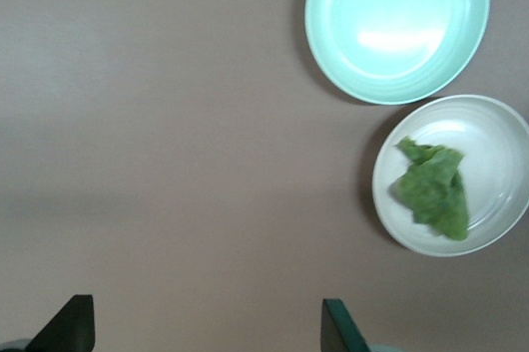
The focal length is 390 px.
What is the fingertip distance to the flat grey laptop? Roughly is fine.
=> I don't see any flat grey laptop in this image.
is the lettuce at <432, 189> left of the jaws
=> No
